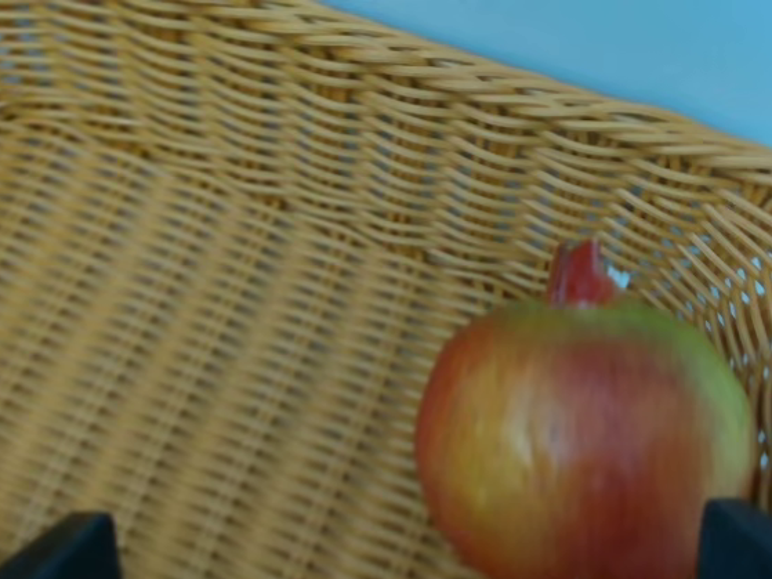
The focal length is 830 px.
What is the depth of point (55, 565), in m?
0.094
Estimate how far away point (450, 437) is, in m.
0.190
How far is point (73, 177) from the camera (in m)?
0.262
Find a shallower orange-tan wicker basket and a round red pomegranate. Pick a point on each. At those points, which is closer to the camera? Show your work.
Shallower orange-tan wicker basket: at (227, 214), depth ≈ 25.8 cm
Round red pomegranate: at (583, 422), depth ≈ 17.4 cm
Compare the depths: 17.4 < 25.8
Answer: round red pomegranate
